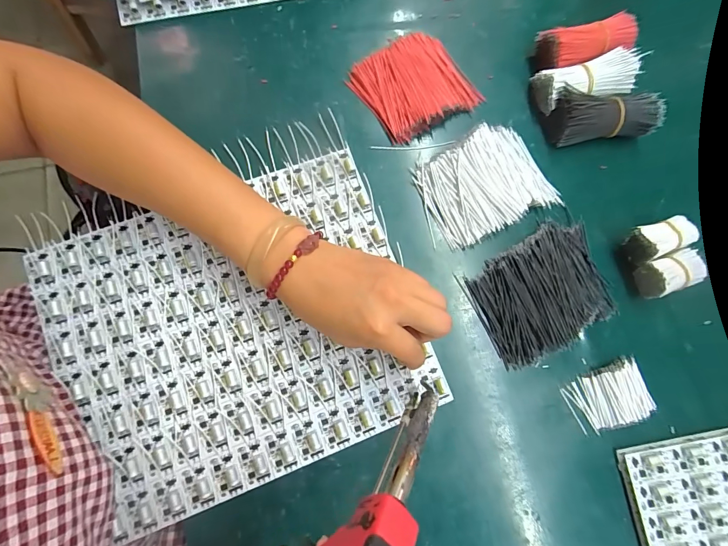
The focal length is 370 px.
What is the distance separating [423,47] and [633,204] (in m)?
0.249

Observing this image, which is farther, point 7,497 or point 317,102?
point 317,102

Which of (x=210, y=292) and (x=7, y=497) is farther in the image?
(x=210, y=292)

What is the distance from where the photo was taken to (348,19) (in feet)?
1.224

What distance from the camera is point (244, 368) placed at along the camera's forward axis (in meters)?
0.305

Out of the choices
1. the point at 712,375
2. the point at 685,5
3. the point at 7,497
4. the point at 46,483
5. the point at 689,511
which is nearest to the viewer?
the point at 7,497

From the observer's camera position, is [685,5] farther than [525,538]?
Yes

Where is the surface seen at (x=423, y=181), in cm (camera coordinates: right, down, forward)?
(5.5, -8.6, 34.3)

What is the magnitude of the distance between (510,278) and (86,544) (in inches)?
14.01

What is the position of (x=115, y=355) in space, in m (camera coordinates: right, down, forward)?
(-0.201, 0.067, 0.300)

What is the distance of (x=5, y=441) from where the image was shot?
19.5 cm

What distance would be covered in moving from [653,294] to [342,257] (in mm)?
270

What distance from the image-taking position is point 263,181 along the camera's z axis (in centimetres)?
33.5

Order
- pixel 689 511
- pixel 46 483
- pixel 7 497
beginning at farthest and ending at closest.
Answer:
pixel 689 511
pixel 46 483
pixel 7 497

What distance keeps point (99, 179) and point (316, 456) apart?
27.1cm

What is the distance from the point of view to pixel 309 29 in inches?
14.46

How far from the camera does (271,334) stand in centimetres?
31.1

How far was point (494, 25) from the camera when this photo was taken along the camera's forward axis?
0.377 meters

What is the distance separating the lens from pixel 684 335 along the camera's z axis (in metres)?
0.331

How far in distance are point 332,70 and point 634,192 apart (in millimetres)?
314

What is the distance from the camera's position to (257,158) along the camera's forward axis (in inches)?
13.41

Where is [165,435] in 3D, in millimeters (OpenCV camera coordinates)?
(-157, 128, 292)

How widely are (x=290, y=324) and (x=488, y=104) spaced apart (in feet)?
0.934
